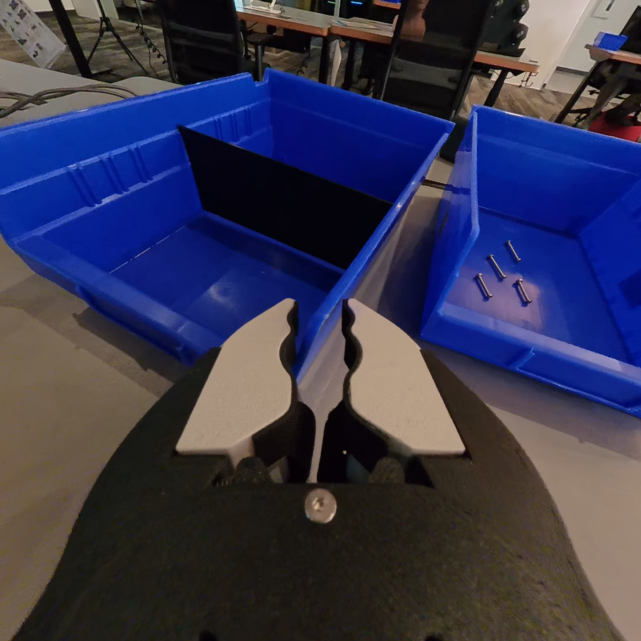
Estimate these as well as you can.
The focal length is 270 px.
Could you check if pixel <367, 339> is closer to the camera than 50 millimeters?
No
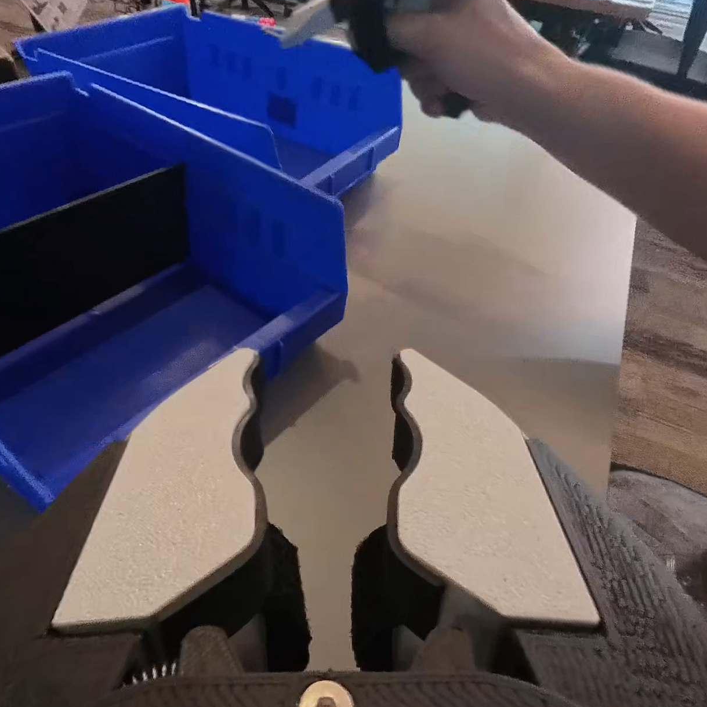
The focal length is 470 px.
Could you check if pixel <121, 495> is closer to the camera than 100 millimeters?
Yes
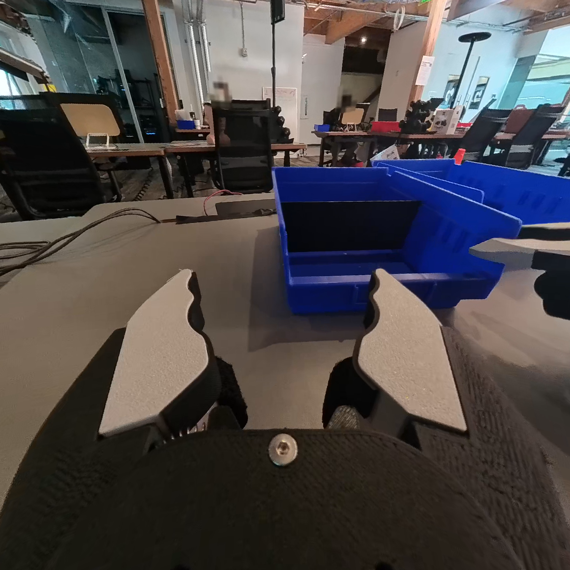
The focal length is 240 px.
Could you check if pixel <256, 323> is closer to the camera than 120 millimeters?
No
